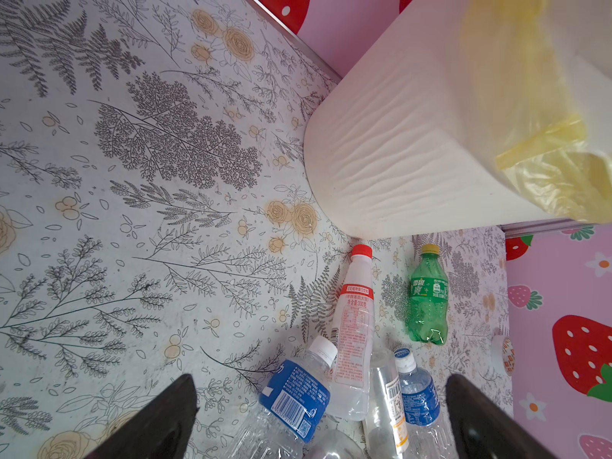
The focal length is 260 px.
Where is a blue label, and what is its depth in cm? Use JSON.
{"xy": [294, 396], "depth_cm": 25.0}
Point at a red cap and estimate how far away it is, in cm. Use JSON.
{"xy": [360, 249], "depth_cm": 37.6}
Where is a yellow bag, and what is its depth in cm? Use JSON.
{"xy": [580, 70], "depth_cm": 14.0}
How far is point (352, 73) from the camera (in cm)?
29.7
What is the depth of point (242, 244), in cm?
29.4
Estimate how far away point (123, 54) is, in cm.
24.8
